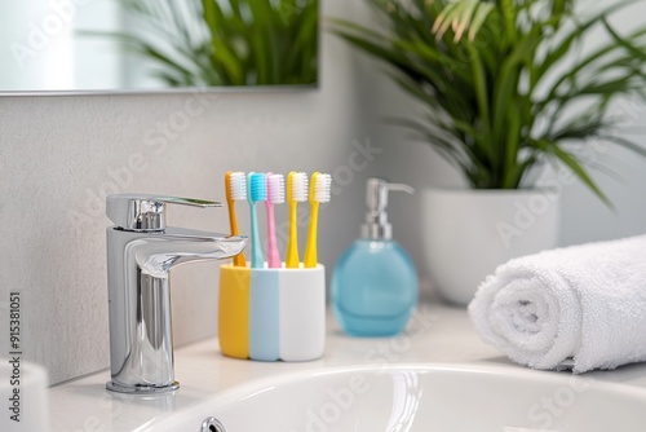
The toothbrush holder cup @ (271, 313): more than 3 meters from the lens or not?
no
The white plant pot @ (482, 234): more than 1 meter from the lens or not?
yes
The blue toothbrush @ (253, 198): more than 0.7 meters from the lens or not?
yes
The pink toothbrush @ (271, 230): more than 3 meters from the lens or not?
no
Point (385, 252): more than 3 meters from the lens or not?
no
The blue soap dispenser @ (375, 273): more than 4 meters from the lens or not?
no
